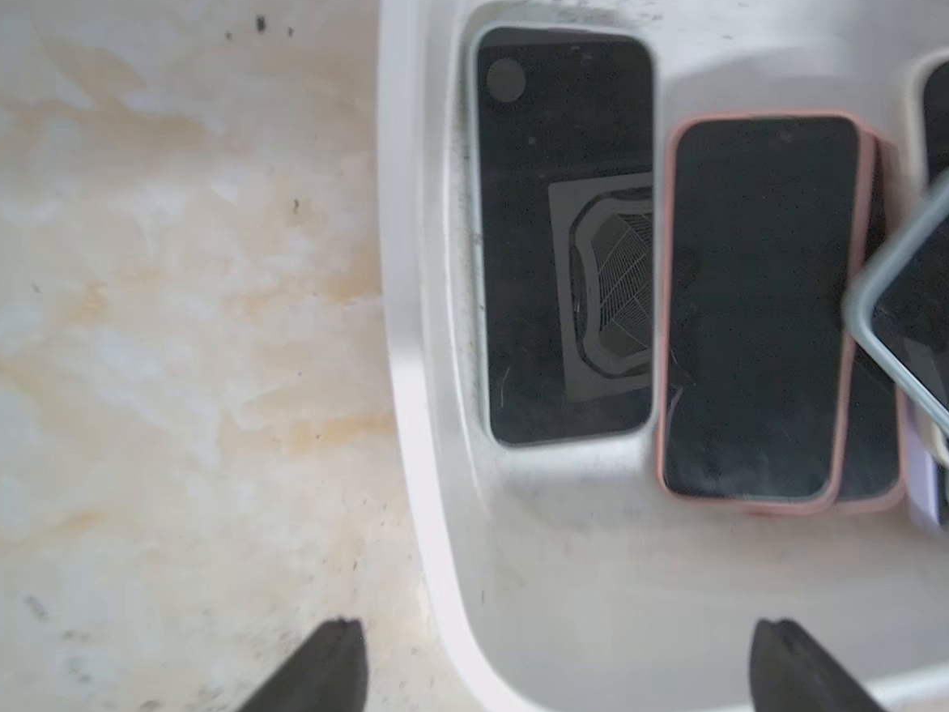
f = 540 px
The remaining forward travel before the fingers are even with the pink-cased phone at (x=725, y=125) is 149 millimetres.
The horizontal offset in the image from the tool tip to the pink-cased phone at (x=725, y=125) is 69 millimetres to the right.
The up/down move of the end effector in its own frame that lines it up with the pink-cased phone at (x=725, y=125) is 59 millimetres up.
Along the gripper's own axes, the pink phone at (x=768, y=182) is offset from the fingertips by 87 millimetres to the right, 40 millimetres up and 146 millimetres forward.
